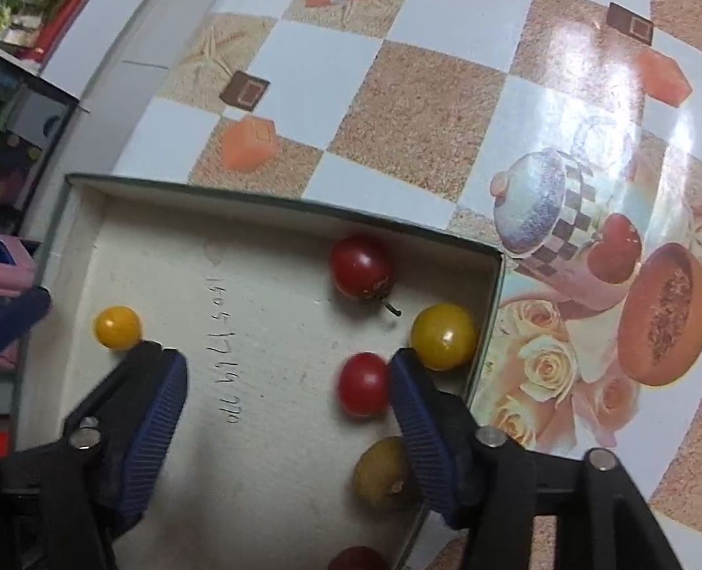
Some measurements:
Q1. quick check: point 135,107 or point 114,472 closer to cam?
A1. point 114,472

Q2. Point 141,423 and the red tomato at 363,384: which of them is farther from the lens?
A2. red tomato at 363,384

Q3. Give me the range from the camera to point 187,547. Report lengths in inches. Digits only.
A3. 6.1

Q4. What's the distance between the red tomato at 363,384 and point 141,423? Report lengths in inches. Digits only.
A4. 2.9

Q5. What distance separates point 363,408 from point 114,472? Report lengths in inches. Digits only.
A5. 3.4

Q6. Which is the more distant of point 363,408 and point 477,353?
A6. point 363,408

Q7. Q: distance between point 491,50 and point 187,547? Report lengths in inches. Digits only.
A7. 10.6

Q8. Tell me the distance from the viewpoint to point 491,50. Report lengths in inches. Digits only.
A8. 6.0

